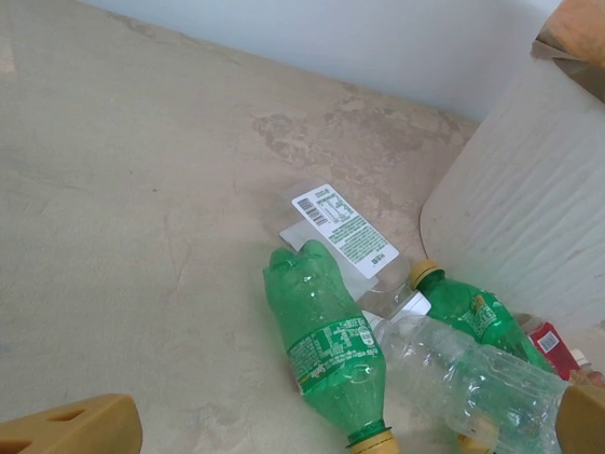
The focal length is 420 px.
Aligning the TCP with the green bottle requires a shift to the left.
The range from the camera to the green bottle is 26.9 cm.
